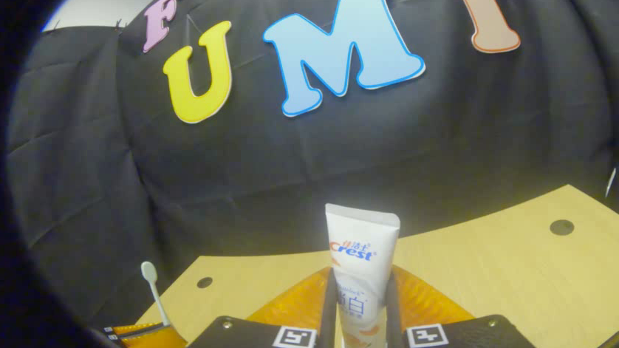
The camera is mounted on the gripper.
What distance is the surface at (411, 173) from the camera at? 19.6 in
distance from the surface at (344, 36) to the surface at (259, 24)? 10.3 in
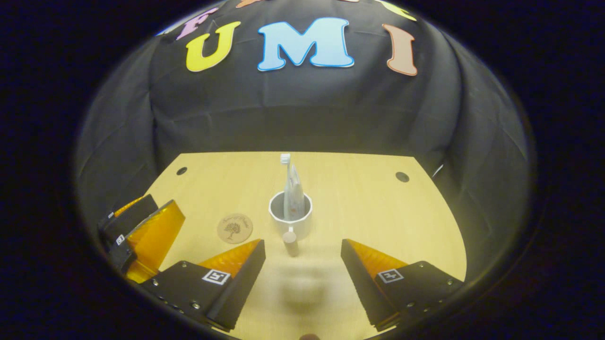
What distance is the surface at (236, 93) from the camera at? 19.5 in
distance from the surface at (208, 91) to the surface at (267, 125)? 13.9 in
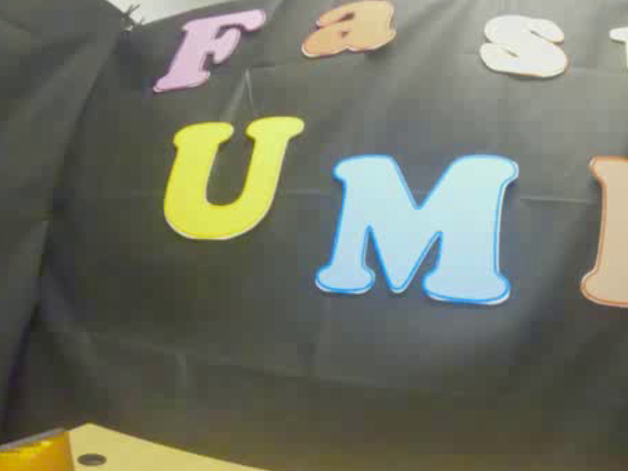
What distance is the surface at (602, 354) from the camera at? 24.1 in
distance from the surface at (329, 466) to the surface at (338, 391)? 6.5 in
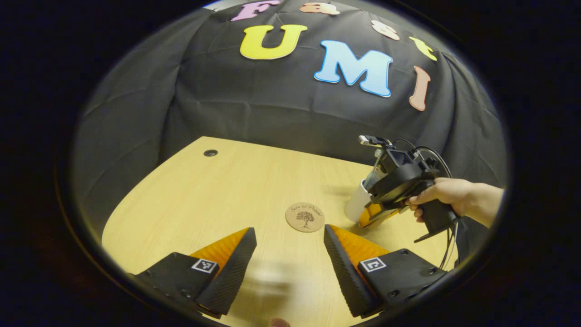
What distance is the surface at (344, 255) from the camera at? 3.3 in
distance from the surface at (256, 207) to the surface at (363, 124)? 25.6 in
